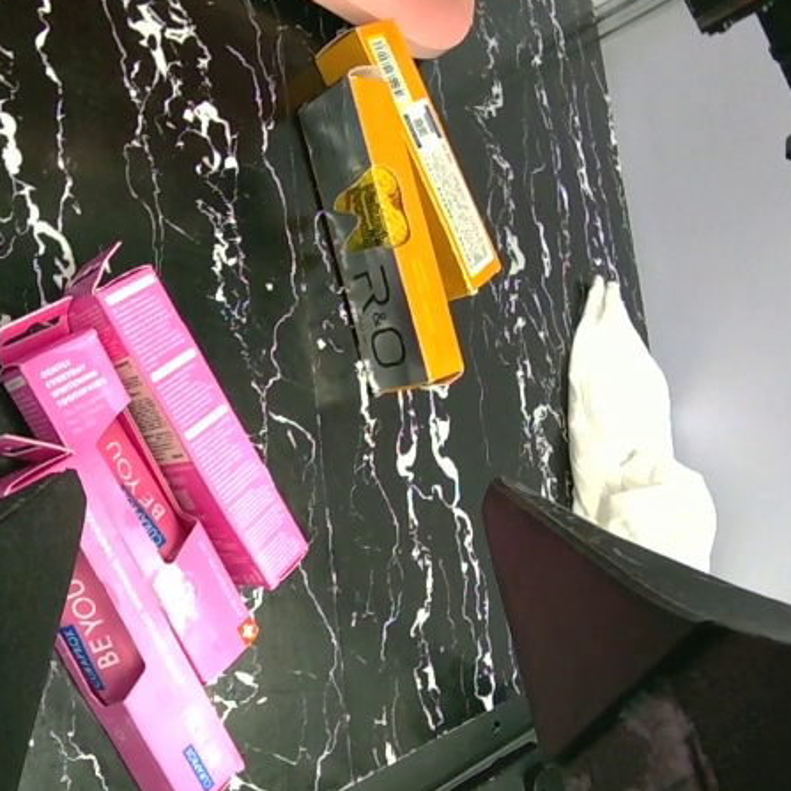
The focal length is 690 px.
Fingertip proximity: the pink box at x=206, y=453 or the orange box at x=370, y=191?
Answer: The pink box
